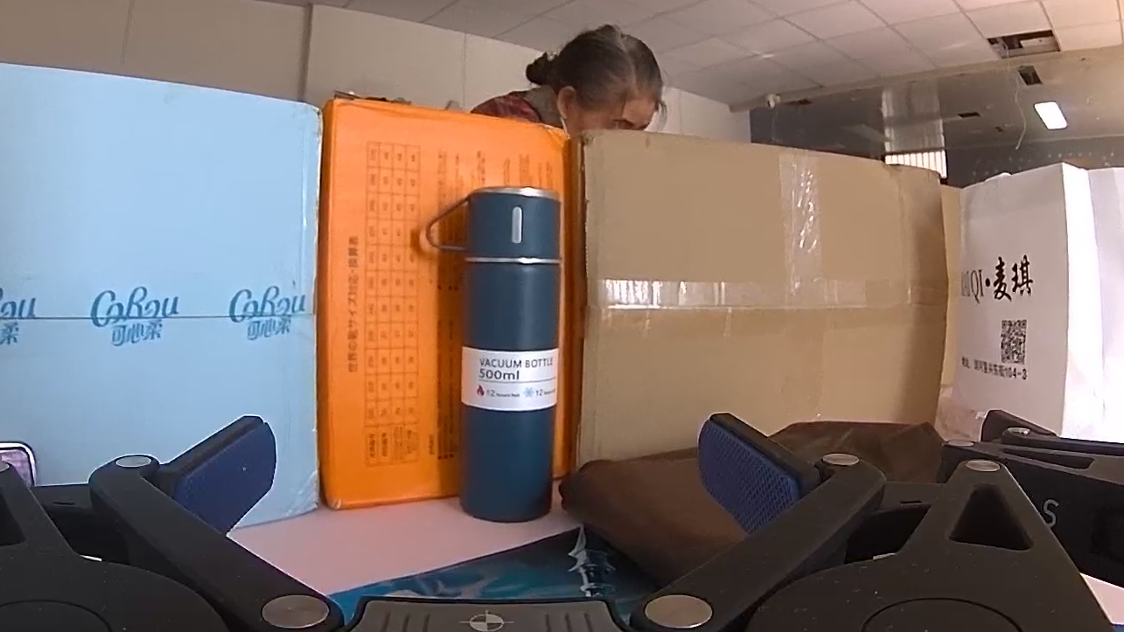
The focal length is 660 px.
From the lens, the blue vacuum bottle located at (x=513, y=225) is about 423mm away.
In camera coordinates, the light blue box located at (x=76, y=265) has a depth of 313mm.
The width across the blue vacuum bottle located at (x=513, y=225) works out to 65mm.
The span of the blue vacuum bottle located at (x=513, y=225) along its longest direction is 225mm.
The distance separating the orange box located at (x=397, y=167) and the blue vacuum bottle located at (x=513, y=225) is roughly 101mm.
